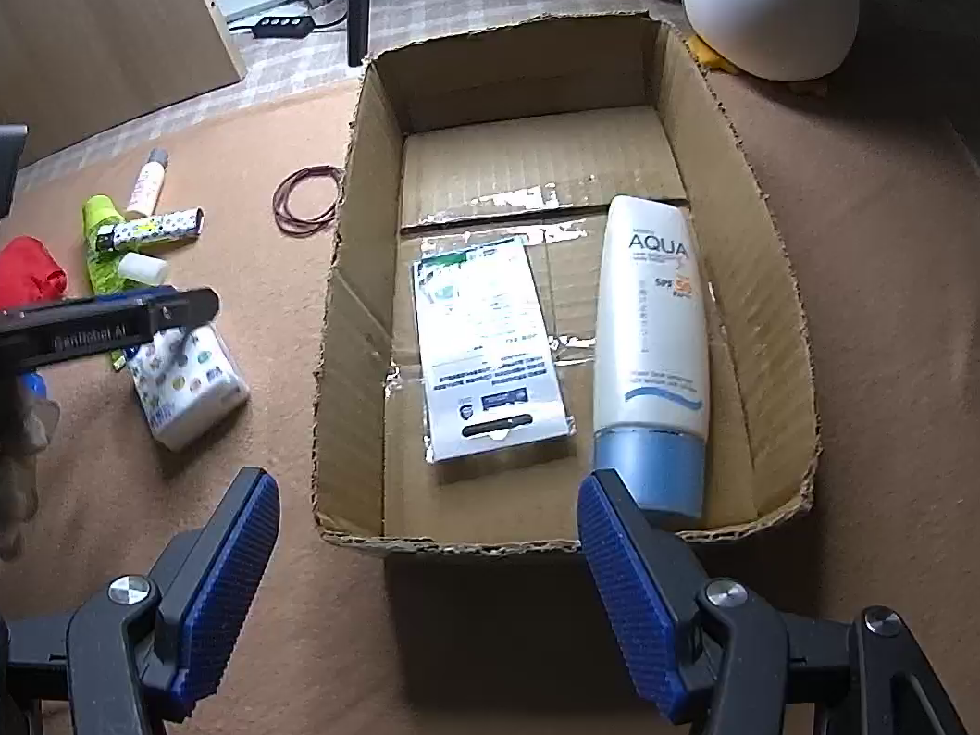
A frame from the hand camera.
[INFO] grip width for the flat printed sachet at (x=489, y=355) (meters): 0.056
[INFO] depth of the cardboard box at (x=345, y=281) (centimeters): 23.4
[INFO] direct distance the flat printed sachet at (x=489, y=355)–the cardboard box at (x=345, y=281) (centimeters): 6.8
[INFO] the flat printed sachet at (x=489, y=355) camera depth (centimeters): 24.3
